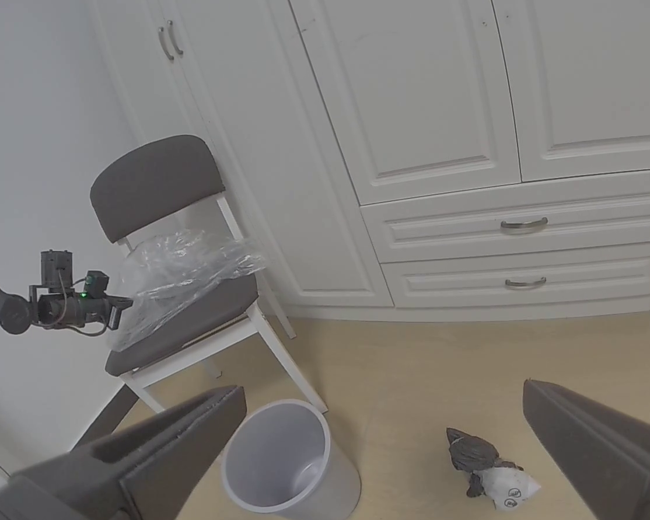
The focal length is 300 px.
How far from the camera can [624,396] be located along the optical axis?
454 mm

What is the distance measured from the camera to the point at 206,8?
0.610 m

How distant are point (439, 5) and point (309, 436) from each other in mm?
933

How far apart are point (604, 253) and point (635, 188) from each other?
0.180m

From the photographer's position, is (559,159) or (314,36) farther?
(314,36)

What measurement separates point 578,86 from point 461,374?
73.7 centimetres

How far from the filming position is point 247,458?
581 mm

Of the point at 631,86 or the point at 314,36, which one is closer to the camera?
the point at 631,86

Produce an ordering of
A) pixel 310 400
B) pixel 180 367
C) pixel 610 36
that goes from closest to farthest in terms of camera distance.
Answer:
pixel 610 36
pixel 180 367
pixel 310 400

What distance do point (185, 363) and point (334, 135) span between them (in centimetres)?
61.5

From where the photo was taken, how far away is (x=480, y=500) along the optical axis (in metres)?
0.469

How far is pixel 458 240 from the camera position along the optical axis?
0.702m

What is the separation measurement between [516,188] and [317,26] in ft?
1.837

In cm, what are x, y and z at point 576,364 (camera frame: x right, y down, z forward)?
(62.3, 28.1, 58.5)

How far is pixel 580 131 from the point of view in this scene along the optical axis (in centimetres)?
43.1

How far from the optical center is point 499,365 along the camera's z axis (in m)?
0.702

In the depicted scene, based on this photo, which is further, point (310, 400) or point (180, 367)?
point (310, 400)

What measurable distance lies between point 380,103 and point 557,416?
2.139 ft

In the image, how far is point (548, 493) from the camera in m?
0.408

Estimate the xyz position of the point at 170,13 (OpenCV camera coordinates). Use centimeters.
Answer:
(-46.3, -66.4, 65.5)

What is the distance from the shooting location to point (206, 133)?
0.856 meters

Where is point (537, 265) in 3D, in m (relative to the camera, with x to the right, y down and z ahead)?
(0.527, 0.022, 0.643)

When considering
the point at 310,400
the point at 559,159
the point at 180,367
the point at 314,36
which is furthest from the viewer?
the point at 310,400
